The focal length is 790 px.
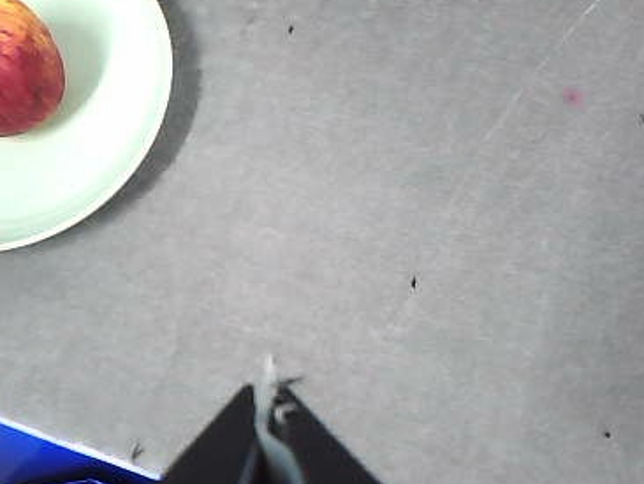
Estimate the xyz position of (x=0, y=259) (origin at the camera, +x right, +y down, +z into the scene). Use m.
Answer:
(-0.176, 0.010, 0.424)

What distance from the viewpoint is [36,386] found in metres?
0.40

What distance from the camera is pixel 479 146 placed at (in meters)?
0.43

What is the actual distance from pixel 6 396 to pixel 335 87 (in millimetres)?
243

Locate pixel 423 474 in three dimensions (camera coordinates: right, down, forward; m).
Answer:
(0.048, 0.110, 0.380)

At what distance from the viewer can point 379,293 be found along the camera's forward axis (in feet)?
1.34

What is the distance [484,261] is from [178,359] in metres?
0.16

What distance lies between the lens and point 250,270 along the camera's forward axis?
41.6cm

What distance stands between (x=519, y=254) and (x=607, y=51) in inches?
4.95

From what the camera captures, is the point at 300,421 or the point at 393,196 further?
the point at 393,196

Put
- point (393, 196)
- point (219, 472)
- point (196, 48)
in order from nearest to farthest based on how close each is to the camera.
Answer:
1. point (219, 472)
2. point (393, 196)
3. point (196, 48)

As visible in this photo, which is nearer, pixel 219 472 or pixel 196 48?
pixel 219 472

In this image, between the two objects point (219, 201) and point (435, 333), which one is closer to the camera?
point (435, 333)

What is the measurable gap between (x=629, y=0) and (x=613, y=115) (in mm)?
71

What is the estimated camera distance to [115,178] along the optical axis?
0.42m

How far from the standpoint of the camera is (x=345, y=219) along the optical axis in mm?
422

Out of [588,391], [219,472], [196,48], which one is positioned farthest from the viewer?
[196,48]

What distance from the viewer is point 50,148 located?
0.44m

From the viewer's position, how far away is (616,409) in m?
0.39

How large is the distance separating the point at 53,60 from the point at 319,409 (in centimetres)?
23.0

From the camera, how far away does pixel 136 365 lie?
0.40 metres

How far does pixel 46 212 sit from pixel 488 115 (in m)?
0.24

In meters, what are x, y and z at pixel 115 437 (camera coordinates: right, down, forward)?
(-0.104, 0.098, 0.391)
